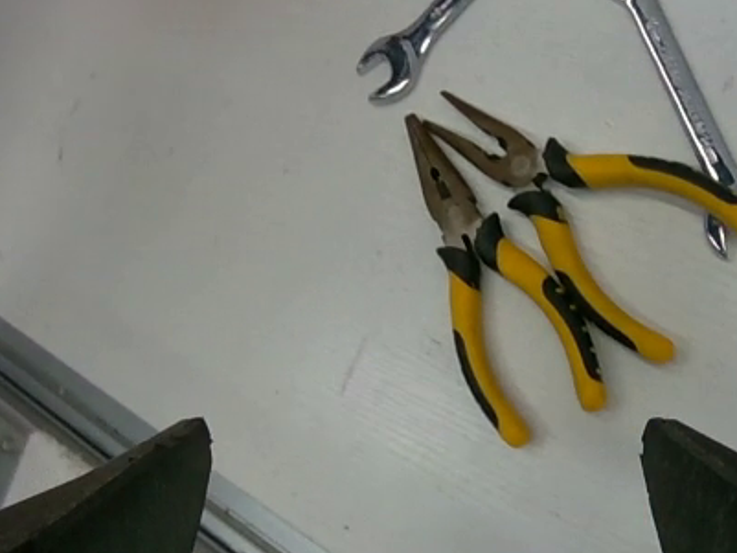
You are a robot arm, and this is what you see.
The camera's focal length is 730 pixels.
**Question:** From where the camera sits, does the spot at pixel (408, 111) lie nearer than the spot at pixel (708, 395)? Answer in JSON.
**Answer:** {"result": false}

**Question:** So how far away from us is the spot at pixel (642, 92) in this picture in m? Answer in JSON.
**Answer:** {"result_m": 0.305}

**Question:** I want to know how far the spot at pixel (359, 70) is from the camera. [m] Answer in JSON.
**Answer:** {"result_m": 0.377}

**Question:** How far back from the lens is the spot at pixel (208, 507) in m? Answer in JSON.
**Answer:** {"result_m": 0.391}

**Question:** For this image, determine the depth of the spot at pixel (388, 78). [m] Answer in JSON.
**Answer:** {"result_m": 0.371}

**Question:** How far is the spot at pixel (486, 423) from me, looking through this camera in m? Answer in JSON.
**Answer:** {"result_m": 0.316}

